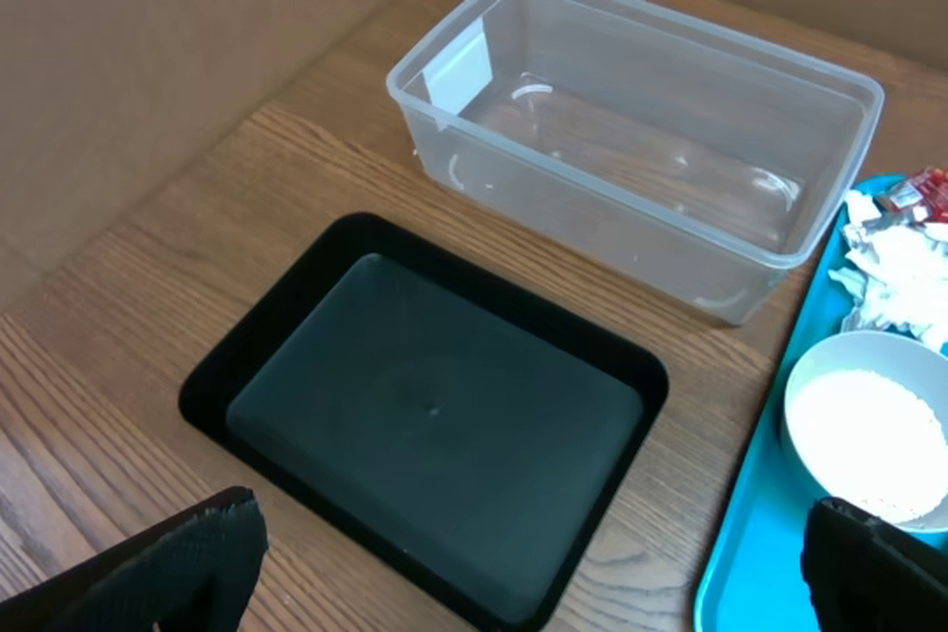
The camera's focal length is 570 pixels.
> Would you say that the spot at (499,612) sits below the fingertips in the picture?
Yes.
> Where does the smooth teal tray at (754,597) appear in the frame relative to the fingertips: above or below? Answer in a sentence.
In the frame, the smooth teal tray at (754,597) is below the fingertips.
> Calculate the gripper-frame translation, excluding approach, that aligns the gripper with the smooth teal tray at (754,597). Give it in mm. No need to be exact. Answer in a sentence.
Lining up the fingers on the smooth teal tray at (754,597) means moving them 126 mm right and 216 mm down.
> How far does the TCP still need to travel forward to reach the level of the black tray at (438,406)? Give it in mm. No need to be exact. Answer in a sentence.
The approach-axis offset between the TCP and the black tray at (438,406) is 253 mm.
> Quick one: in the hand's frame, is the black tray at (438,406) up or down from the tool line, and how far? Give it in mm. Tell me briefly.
You'd move 155 mm down.
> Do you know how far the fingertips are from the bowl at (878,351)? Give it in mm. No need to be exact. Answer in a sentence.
The Euclidean distance from the gripper fingertips to the bowl at (878,351) is 345 mm.
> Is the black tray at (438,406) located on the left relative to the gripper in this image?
Yes.
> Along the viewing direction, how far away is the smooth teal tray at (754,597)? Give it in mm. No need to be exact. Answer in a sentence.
The z-distance from the camera to the smooth teal tray at (754,597) is 326 mm.
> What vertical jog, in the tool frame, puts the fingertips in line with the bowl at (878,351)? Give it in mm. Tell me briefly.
It's 107 mm down in the gripper's frame.
